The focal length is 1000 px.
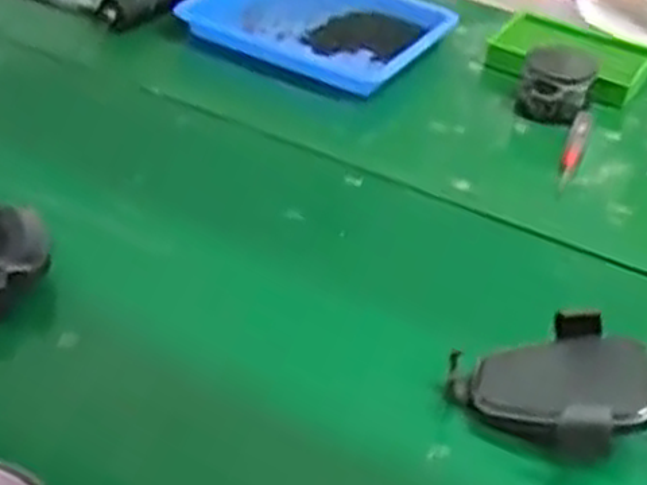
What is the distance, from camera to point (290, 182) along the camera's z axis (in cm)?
75.6

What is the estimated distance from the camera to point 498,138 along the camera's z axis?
83.5 centimetres

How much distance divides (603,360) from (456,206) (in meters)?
0.208

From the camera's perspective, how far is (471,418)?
0.578m

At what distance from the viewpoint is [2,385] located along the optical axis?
574 millimetres

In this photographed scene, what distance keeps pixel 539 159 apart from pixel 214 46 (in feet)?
1.063

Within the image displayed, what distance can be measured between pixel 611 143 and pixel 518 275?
0.203m

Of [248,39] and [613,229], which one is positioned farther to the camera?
[248,39]

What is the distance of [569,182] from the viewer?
78.4cm

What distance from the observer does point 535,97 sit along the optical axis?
2.803ft

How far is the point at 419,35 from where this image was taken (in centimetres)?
94.1

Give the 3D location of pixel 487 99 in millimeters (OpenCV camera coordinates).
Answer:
(146, -127, 884)

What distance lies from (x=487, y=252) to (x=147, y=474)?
299 mm

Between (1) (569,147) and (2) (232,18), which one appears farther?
(2) (232,18)

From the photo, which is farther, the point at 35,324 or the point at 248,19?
the point at 248,19

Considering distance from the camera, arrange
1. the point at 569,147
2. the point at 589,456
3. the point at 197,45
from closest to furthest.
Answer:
1. the point at 589,456
2. the point at 569,147
3. the point at 197,45

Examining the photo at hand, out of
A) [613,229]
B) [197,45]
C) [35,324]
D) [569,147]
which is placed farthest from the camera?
[197,45]

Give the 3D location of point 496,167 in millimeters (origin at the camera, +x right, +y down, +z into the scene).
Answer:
(139, -60, 796)

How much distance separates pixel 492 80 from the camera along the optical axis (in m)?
0.912

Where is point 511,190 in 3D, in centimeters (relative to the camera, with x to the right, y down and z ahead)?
(14.6, -4.0, 77.2)

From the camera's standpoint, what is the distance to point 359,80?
0.885 m

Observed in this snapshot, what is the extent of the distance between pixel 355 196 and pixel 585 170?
19.4 cm

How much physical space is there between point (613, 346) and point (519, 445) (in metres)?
0.081
